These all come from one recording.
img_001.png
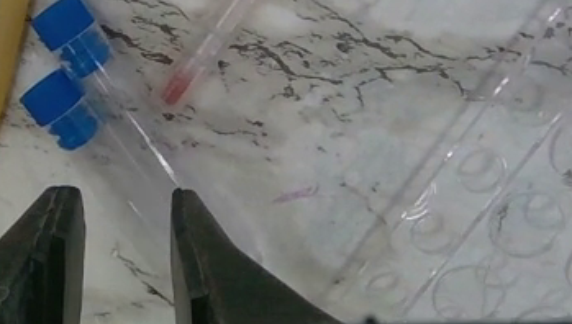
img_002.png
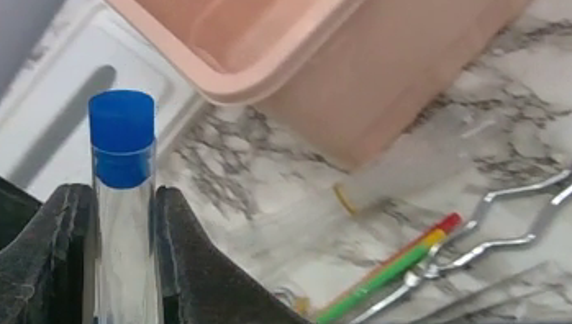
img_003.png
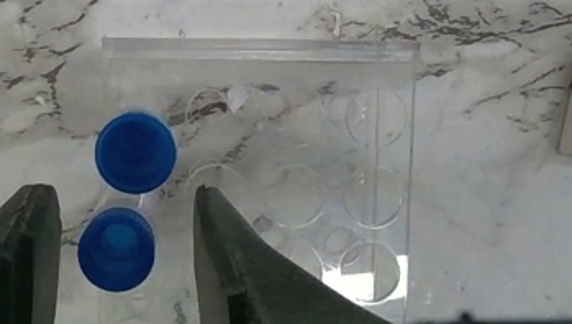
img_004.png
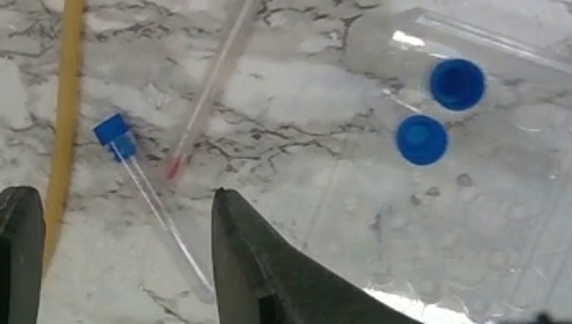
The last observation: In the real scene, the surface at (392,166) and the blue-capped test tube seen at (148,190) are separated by 96 millimeters, point to point.
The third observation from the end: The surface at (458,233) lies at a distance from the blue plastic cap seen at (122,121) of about 308 millimeters.
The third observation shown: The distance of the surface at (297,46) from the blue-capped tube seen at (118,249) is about 106 millimeters.
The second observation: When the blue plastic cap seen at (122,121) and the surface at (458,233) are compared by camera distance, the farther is the surface at (458,233).
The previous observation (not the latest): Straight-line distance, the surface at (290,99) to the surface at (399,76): 31 millimeters.
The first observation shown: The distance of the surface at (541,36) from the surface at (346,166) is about 53 millimeters.
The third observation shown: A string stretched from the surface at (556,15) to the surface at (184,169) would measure 114 millimeters.
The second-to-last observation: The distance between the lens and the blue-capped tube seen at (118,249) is 114 millimeters.
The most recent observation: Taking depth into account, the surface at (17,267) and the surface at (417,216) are 195 millimeters apart.
